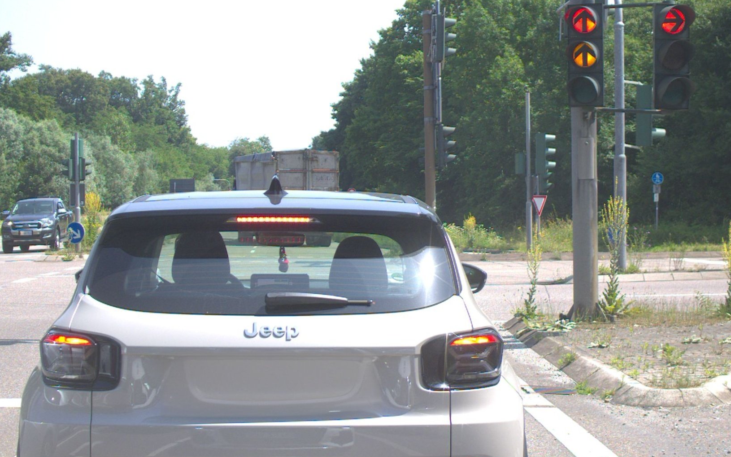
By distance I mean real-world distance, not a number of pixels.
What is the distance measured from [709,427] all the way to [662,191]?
49.9 m

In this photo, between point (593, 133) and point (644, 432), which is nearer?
point (644, 432)

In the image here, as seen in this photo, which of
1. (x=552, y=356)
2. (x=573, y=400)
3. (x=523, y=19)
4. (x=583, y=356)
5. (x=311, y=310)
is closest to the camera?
(x=311, y=310)

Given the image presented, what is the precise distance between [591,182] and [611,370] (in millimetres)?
52259

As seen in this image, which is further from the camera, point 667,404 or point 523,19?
point 523,19

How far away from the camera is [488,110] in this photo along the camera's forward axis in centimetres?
6823

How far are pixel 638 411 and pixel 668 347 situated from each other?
3.38m

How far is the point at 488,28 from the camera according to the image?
69736 millimetres

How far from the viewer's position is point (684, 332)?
15.8m

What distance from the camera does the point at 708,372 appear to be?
12.2 meters

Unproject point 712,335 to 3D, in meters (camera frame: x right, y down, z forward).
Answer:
(3.50, 1.07, 15.55)

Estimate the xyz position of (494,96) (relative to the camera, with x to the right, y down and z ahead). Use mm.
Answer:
(5728, -5835, 68346)

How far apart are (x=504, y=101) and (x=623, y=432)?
58.7 meters

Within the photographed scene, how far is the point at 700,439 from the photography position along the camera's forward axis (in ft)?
32.5

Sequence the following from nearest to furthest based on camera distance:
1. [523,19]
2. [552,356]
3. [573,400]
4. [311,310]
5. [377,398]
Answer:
[377,398]
[311,310]
[573,400]
[552,356]
[523,19]

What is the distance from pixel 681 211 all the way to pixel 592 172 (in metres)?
6.44

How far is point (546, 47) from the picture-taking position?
70094mm

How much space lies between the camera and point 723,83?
186 feet

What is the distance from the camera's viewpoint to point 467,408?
4994 millimetres

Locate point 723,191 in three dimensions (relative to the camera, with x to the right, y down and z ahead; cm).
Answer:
(1348, -137, 5809)

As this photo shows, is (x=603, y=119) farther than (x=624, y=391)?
Yes

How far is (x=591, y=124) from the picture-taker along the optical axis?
215 ft

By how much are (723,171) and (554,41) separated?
1172 cm
